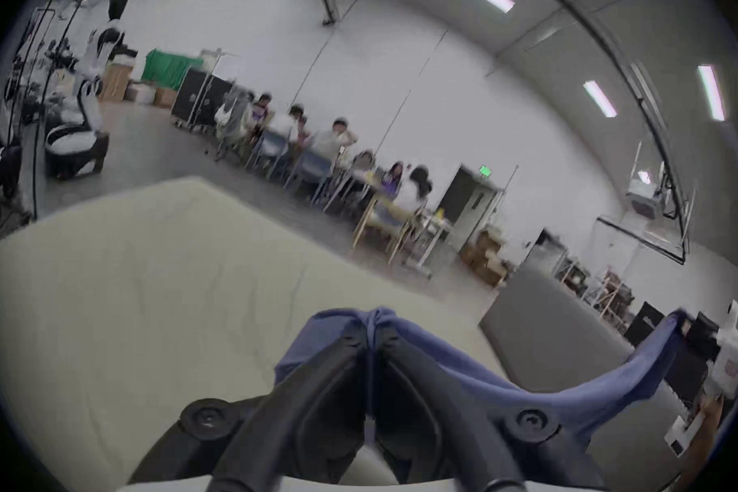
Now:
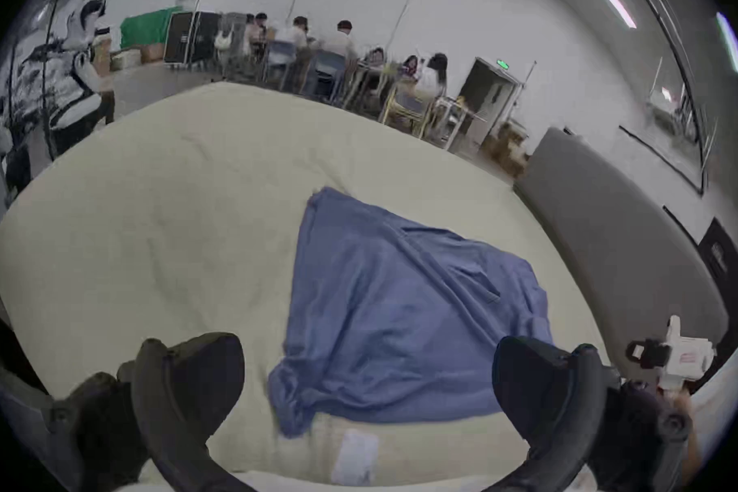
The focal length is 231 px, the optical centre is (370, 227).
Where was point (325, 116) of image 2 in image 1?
[285, 246]
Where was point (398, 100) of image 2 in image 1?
[376, 213]
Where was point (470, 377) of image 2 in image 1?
out of view
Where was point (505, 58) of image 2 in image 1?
[488, 164]
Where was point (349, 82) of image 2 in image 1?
[336, 181]
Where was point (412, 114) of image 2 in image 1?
[389, 228]
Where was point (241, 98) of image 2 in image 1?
[204, 207]
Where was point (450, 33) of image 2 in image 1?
[438, 139]
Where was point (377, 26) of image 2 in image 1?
[372, 124]
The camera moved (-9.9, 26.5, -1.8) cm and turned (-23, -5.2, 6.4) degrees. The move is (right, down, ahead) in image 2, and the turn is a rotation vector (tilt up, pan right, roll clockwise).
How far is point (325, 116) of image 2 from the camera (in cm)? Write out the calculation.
In image 1: (285, 246)
Lens distortion: too large to triangulate
Depth ≈ 107.3 cm
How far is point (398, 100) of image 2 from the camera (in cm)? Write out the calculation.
In image 1: (376, 213)
Lens distortion: too large to triangulate
Depth ≈ 256.4 cm
